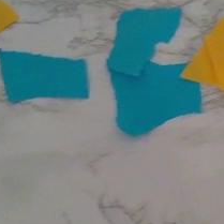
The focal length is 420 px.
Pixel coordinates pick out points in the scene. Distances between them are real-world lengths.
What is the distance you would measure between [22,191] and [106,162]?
2.25 inches

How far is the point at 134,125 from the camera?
0.293 meters

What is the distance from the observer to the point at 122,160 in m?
0.280

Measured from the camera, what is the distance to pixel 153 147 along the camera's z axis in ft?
0.923

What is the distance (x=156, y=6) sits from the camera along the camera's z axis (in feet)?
1.151

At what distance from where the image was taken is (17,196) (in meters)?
0.279

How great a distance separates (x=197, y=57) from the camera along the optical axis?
0.315 metres

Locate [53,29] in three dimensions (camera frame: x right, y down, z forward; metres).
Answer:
(-0.044, -0.064, 0.355)

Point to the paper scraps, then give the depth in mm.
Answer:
(43,76), 331 mm

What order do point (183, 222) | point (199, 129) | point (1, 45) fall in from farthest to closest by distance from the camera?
1. point (1, 45)
2. point (199, 129)
3. point (183, 222)

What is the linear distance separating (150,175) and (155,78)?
7.7cm

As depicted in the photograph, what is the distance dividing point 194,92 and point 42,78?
11.3cm

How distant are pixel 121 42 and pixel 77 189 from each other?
0.404ft

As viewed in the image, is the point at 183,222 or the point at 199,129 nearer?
the point at 183,222

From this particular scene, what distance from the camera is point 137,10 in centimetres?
35.3

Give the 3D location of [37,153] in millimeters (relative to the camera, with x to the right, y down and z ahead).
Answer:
(-50, 29, 295)

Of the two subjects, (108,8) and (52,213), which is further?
(108,8)

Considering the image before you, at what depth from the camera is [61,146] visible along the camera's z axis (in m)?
0.294
